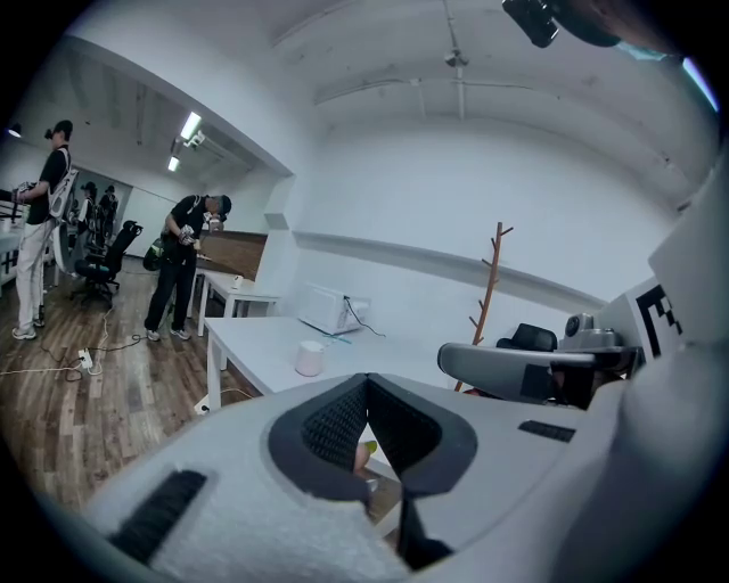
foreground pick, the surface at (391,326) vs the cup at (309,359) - the cup at (309,359)
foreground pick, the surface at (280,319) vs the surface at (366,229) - the surface at (280,319)
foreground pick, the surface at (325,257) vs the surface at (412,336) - the surface at (412,336)
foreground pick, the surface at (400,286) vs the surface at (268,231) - the surface at (400,286)
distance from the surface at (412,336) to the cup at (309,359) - 1.02 m
